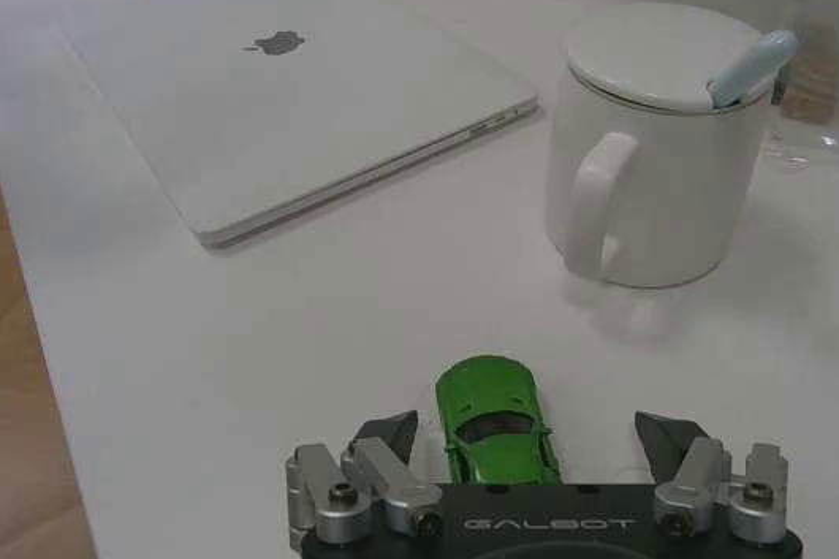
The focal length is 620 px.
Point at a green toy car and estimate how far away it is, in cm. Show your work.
Location: (496, 433)
Opposite edges: (445, 433), (539, 415)
Apparent span = √((539 − 445)² + (433 − 415)²) = 96 px
True span ≈ 3.2 cm
Depth = focal length × true span / apparent span = 620 × 3.2 / 96 = 20.7 cm
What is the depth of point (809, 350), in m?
0.251
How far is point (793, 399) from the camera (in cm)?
23.6
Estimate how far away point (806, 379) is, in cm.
24.2
